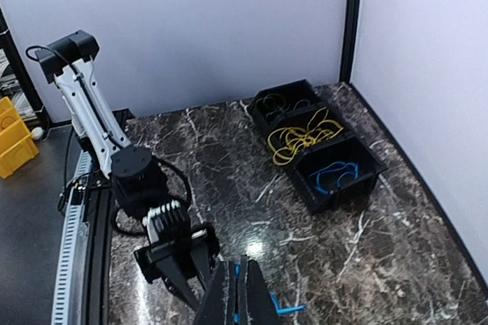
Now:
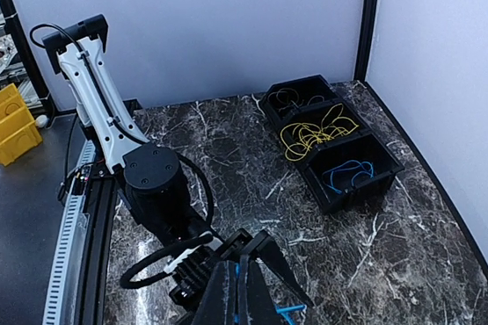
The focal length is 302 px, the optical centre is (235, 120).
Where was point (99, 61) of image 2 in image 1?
[93, 82]
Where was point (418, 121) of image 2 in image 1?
[402, 121]
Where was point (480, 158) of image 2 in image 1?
[461, 156]
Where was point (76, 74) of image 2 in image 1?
[73, 94]
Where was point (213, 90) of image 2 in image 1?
[202, 97]
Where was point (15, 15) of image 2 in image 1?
[7, 31]
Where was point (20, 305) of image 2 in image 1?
[28, 313]
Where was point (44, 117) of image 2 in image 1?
[39, 129]
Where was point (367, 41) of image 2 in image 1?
[351, 44]
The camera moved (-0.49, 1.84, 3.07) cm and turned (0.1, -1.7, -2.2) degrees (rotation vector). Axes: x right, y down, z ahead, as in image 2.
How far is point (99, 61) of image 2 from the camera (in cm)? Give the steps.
In image 1: (93, 82)
Lens distortion: too large to triangulate
Estimated depth ≈ 36.3 cm
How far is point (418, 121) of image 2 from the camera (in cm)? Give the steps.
In image 1: (402, 121)
Lens distortion: too large to triangulate
Estimated depth ≈ 66.2 cm
